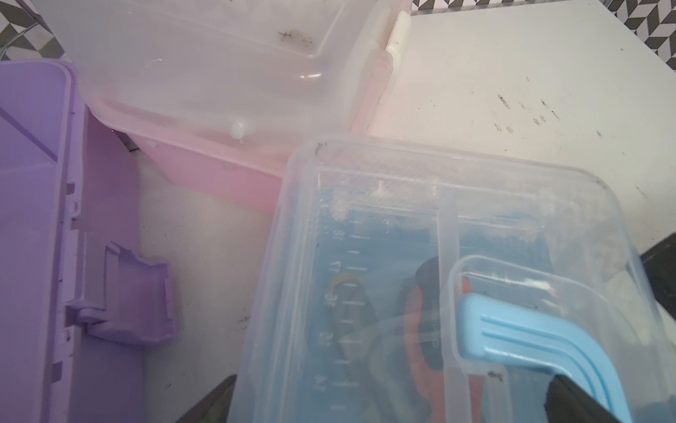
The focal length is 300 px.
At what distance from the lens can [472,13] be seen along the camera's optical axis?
421 millimetres

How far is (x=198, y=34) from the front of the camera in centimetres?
14.7

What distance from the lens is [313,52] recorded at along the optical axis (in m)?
0.139

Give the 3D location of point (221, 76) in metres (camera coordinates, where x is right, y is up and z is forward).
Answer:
(-0.057, 0.063, 0.159)

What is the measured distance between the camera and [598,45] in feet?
1.343

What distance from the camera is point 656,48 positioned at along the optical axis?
43.6cm

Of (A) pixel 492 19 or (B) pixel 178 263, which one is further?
(A) pixel 492 19

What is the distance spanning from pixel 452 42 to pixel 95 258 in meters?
0.418

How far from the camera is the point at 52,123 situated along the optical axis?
0.235 m

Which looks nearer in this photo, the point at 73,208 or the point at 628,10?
the point at 73,208

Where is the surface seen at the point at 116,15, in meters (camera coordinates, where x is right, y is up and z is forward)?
(-0.100, 0.084, 0.152)

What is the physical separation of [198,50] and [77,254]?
101 millimetres

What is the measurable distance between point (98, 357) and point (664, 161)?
524 millimetres

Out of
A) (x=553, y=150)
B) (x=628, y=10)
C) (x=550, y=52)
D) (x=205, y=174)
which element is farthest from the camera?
(x=628, y=10)

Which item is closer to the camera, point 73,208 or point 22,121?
point 73,208

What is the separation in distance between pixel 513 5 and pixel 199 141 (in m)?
0.522

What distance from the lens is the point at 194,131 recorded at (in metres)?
0.188

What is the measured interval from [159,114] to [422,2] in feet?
1.256

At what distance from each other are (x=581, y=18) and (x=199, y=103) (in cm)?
60.1

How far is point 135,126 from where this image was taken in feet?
0.625

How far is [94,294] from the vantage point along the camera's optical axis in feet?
0.488

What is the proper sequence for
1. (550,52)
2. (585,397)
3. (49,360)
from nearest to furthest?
(585,397) → (49,360) → (550,52)

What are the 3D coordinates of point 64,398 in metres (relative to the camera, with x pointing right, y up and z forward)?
(-0.099, -0.064, 0.126)
